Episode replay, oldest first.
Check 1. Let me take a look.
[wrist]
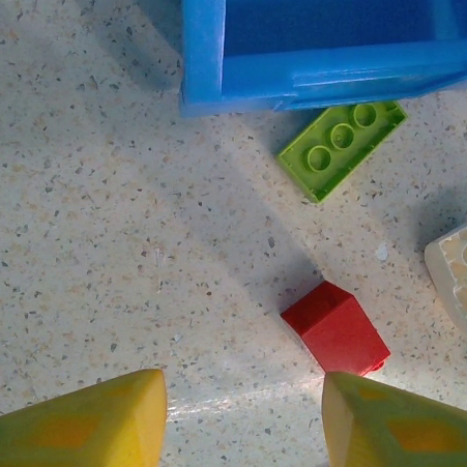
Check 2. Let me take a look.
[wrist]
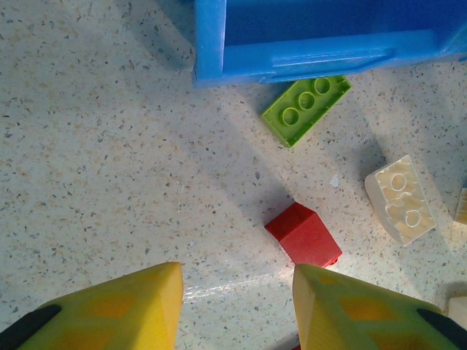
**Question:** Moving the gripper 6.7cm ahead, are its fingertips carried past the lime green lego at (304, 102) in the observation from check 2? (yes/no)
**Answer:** no

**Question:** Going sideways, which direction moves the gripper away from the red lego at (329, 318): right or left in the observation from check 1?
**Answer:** left

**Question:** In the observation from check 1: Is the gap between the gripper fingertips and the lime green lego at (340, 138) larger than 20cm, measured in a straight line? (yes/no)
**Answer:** no

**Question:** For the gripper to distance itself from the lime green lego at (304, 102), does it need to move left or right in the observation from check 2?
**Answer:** left

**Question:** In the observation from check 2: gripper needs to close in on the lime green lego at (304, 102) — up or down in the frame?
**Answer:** up

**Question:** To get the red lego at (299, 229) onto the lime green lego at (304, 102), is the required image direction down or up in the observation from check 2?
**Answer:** up

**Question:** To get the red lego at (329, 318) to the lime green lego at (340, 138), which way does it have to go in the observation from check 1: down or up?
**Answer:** up

